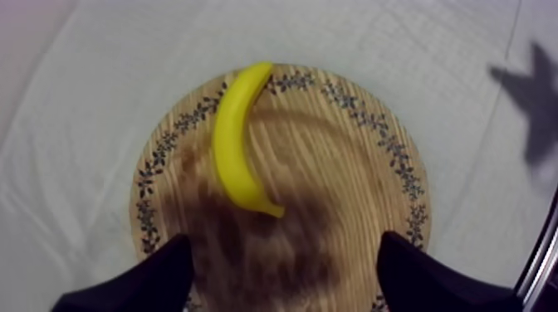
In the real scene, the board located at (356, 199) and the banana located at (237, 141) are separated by fourteen centimetres, point to point.
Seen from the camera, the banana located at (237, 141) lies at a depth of thirty-two centimetres.
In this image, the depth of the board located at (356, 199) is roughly thirty-two centimetres.
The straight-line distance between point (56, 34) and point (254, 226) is forty-one centimetres.
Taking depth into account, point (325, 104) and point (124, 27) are twenty-eight centimetres apart.
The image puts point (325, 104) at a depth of thirty-three centimetres.
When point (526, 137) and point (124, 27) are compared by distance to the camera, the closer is point (526, 137).
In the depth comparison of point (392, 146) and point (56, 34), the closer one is point (392, 146).
